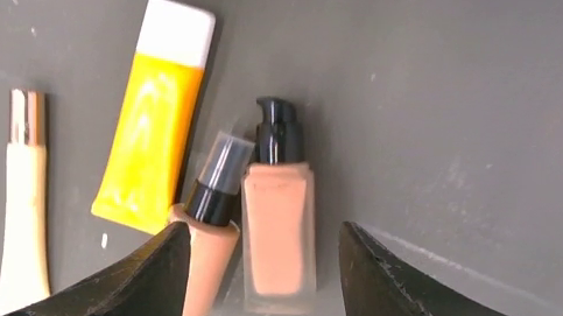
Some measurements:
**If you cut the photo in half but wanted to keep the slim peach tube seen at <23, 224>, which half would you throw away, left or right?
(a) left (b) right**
b

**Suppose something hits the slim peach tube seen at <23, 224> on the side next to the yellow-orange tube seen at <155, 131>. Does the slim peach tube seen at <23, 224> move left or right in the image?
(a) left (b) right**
a

